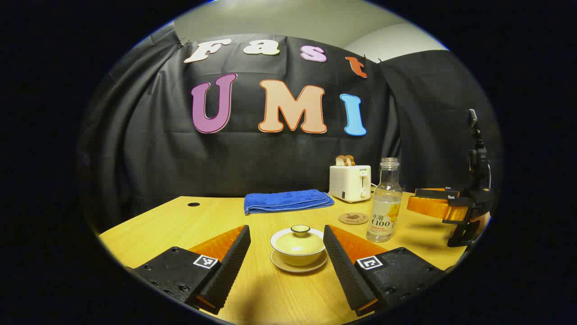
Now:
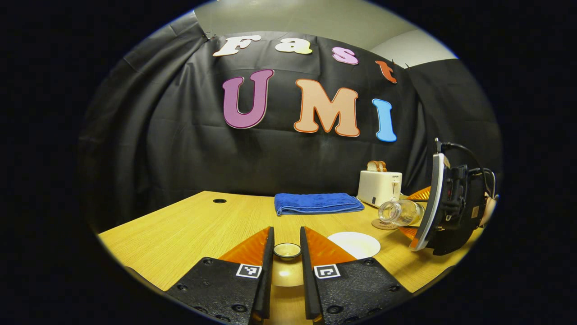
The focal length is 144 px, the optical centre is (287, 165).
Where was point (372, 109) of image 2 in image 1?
[339, 104]
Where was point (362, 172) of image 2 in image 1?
[331, 168]
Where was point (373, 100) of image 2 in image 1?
[341, 95]
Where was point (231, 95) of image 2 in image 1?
[199, 100]
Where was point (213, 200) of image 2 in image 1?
[188, 204]
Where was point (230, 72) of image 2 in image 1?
[198, 78]
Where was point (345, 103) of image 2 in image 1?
[310, 100]
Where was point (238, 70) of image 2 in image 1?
[206, 76]
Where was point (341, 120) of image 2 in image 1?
[307, 118]
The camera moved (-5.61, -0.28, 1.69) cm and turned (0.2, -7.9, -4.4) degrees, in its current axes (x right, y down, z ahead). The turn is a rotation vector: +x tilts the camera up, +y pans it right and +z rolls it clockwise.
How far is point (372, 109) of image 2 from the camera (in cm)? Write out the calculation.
In image 1: (339, 104)
Lens distortion: too large to triangulate
Depth by eye ≈ 67.2 cm
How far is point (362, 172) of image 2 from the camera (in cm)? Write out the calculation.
In image 1: (331, 168)
Lens distortion: too large to triangulate
Depth by eye ≈ 61.2 cm
